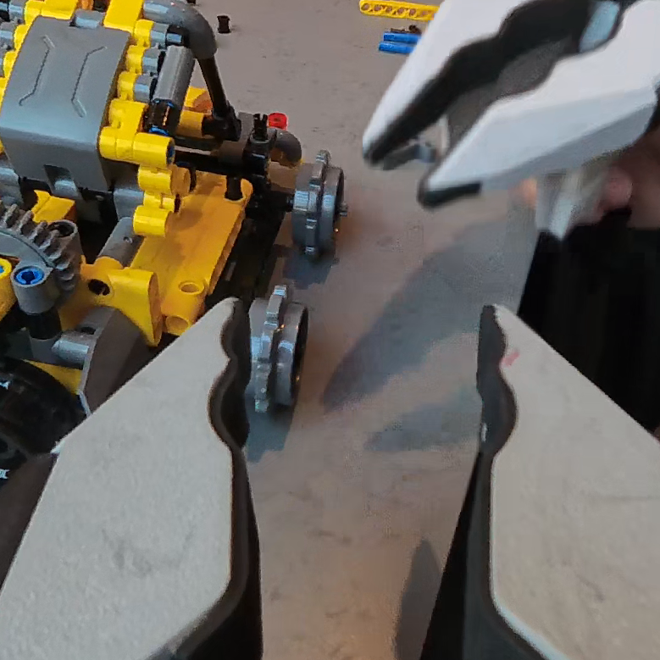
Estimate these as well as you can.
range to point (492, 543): 8 cm
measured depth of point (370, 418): 21 cm
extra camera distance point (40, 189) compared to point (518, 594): 11 cm
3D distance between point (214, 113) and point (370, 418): 11 cm
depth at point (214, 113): 23 cm
